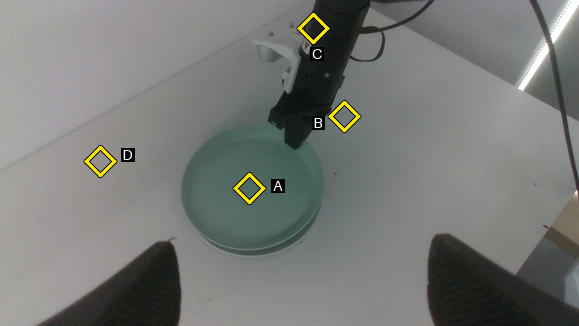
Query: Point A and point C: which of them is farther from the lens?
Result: Point A, it's more distant.
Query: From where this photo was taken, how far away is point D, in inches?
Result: Approximately 24.1 inches.
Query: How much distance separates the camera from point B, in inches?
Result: Maybe 26.1 inches.
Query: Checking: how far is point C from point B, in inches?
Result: My estimate is 10.2 inches.
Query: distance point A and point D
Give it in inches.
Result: Estimated: 9.1 inches.
